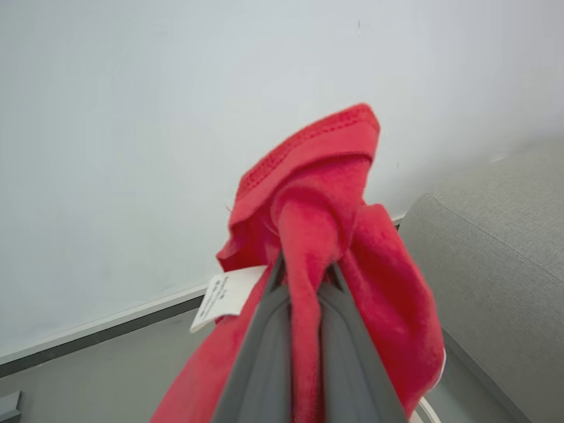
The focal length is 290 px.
distance camera to the spot at pixel (150, 369) ... 65.2cm.
distance camera to the spot at pixel (524, 78) ... 81.4cm.
distance camera to the spot at pixel (268, 108) ... 59.6cm.
distance camera to the spot at pixel (191, 42) ... 49.4cm.
distance camera to the spot at pixel (489, 403) ... 51.3cm.
distance camera to the spot at pixel (317, 46) ... 57.0cm.
